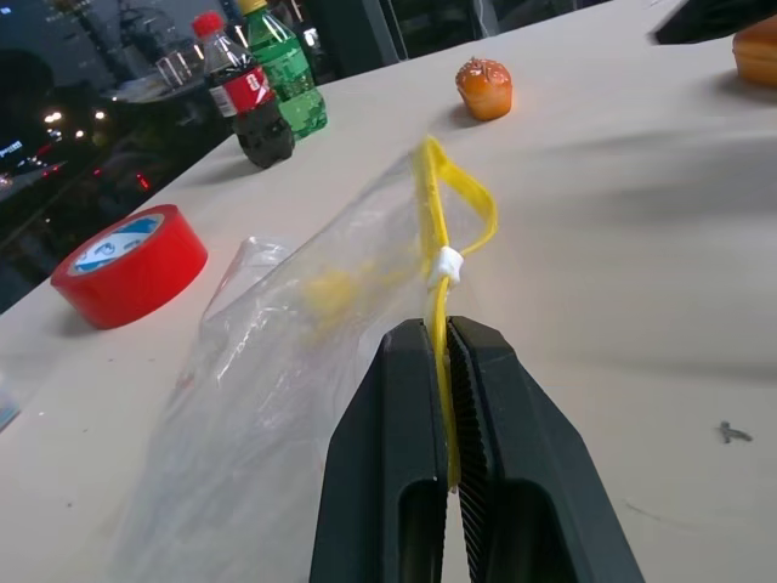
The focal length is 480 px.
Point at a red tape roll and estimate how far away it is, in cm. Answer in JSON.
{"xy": [143, 260], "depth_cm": 35.6}
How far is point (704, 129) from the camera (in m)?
0.271
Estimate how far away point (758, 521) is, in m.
0.121
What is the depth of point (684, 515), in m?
0.128
